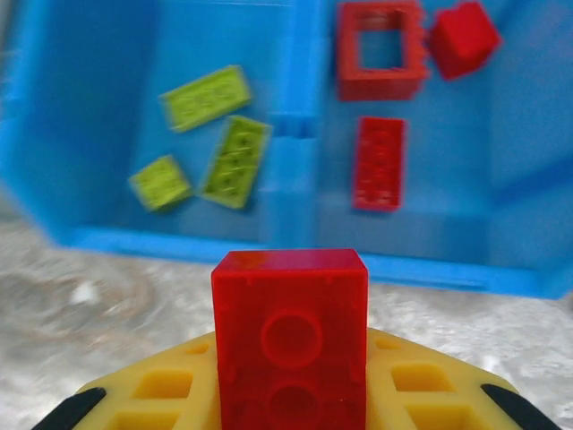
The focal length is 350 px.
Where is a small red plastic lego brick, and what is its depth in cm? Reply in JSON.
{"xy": [291, 306], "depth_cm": 6.6}
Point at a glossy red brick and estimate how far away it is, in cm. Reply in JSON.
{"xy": [379, 166], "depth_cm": 24.5}
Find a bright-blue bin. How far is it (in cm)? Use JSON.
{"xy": [482, 223], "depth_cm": 25.2}
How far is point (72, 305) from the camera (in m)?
0.27
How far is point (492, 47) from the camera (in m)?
0.24
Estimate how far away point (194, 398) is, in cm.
6.0
